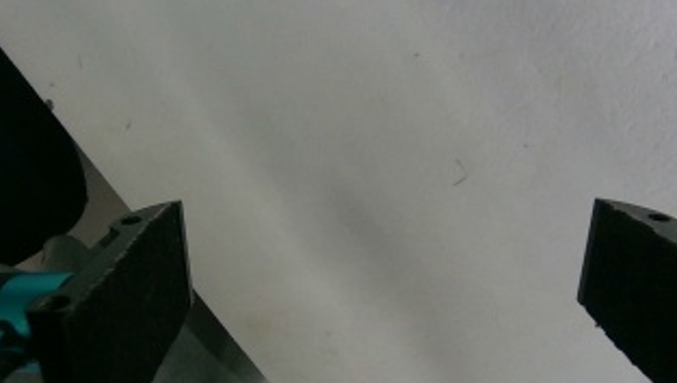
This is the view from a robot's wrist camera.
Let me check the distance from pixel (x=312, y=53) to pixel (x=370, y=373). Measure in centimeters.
I get 11 centimeters.
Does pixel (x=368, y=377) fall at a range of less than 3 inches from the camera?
no
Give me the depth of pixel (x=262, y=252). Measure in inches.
Roughly 6 inches from the viewpoint.
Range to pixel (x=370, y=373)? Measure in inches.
Estimated at 7 inches.
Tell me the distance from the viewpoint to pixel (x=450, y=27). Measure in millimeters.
Looks like 141 millimeters.
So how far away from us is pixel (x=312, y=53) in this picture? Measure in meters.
Somewhere near 0.14 meters.
